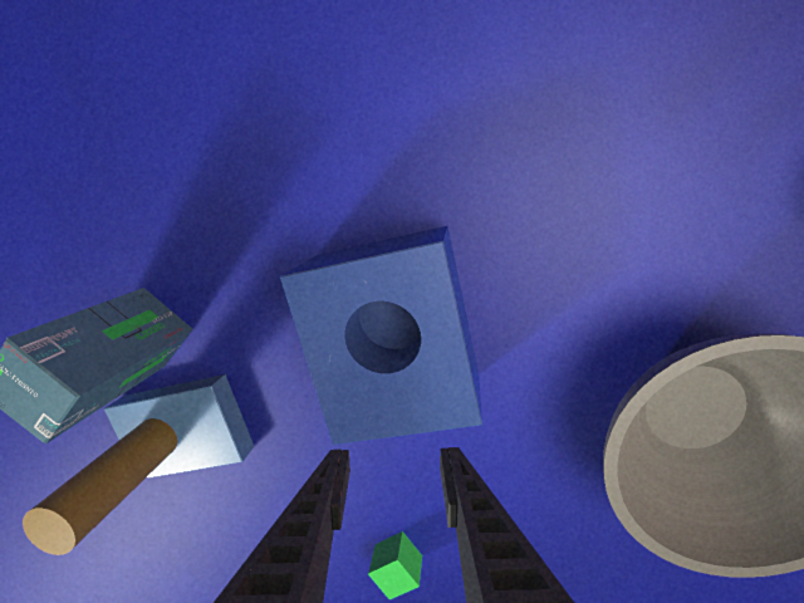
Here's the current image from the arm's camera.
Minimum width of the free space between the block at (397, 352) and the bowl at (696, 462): 4.6 cm
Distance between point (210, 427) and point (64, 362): 7.9 cm
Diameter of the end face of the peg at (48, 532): 2.2 cm
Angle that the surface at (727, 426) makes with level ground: 1°
